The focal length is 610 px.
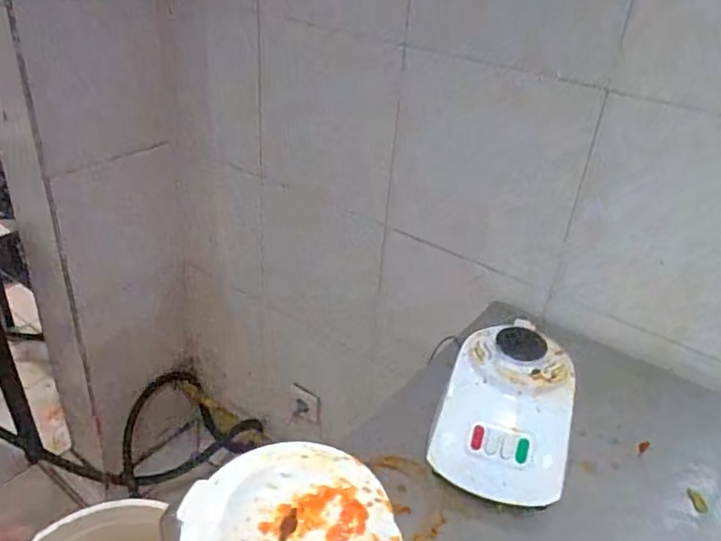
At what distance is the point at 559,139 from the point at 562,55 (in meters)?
0.119

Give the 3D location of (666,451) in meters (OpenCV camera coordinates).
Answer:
(0.358, 0.211, 0.711)

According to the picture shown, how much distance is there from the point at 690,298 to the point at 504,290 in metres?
0.269

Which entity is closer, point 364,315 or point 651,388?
point 651,388

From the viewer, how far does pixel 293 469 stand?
0.366 meters

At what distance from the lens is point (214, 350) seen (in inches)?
58.26

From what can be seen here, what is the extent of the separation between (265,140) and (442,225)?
1.098 ft

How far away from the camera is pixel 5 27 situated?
95.6cm

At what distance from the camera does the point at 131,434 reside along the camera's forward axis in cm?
153.4

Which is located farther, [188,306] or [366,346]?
[188,306]

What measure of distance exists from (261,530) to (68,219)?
1179mm

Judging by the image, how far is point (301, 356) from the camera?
141.1 centimetres

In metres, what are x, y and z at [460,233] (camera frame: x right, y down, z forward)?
(0.165, -0.061, 0.997)

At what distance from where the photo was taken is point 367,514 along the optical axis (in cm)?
34.2

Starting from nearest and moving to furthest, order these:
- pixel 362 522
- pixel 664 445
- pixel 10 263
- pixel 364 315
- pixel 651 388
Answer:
pixel 362 522
pixel 664 445
pixel 651 388
pixel 364 315
pixel 10 263

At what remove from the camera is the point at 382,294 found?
115.2 cm

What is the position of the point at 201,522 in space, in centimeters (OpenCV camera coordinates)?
(-8.9, 14.1, 33.8)

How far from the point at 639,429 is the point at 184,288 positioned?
1002mm

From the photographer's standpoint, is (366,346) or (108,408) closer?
(366,346)

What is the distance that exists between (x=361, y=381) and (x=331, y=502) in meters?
1.024

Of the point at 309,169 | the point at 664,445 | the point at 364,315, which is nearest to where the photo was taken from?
the point at 664,445

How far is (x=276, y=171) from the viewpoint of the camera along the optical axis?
1.119 meters

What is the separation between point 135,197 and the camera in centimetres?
124.7
